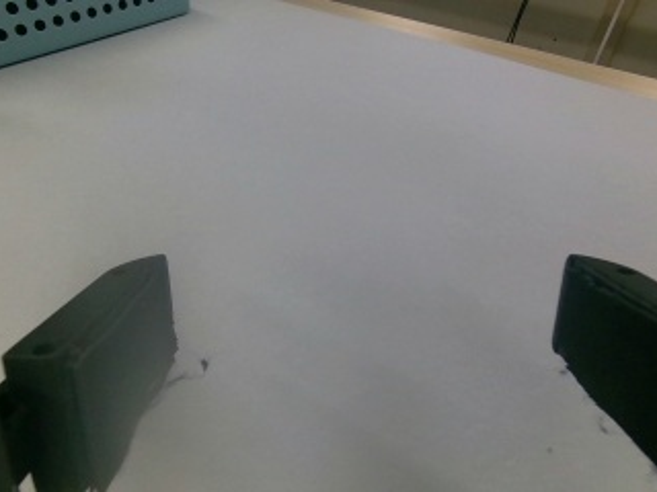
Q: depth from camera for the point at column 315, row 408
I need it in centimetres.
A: Approximately 15.3 cm
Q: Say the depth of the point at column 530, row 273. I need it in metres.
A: Approximately 0.203 m
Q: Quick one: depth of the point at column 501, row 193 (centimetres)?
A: Approximately 24.6 cm
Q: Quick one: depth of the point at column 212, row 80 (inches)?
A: Approximately 13.4 in
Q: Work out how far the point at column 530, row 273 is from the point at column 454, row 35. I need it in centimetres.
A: Approximately 36.5 cm
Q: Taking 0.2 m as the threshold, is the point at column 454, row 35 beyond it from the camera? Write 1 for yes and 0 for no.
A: 1
